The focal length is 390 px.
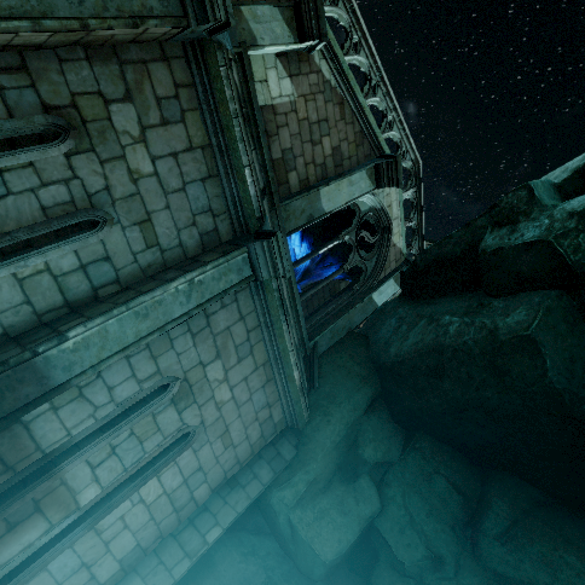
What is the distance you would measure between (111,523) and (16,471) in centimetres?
162

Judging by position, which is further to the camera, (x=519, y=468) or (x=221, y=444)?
(x=519, y=468)

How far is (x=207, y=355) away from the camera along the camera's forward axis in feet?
19.7

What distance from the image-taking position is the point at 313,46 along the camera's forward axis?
7.84 metres

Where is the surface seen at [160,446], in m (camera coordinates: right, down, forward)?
(-1.97, 2.30, 5.51)

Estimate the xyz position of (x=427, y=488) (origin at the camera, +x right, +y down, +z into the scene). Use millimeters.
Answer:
(2653, 3893, 7381)

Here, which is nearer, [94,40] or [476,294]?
[94,40]

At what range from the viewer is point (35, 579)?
439cm

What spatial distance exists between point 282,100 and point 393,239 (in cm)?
533

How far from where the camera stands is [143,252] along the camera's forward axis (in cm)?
504

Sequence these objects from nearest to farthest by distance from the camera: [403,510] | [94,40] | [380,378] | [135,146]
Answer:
[94,40] → [135,146] → [403,510] → [380,378]

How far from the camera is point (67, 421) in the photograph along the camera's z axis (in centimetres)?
451

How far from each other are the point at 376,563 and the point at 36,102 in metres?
8.95

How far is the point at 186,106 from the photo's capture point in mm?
5301

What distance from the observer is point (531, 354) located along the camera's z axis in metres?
5.66

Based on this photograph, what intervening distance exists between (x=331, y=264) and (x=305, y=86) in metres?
6.07

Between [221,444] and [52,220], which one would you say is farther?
[221,444]

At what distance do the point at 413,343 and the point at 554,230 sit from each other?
3077 millimetres

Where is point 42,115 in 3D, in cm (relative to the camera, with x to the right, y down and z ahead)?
(-257, -180, 409)

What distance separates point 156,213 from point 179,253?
0.61 m

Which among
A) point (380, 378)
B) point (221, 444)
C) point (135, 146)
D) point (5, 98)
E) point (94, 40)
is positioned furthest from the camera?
point (380, 378)

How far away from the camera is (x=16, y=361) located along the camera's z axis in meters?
3.58

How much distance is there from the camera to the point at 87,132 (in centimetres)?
442
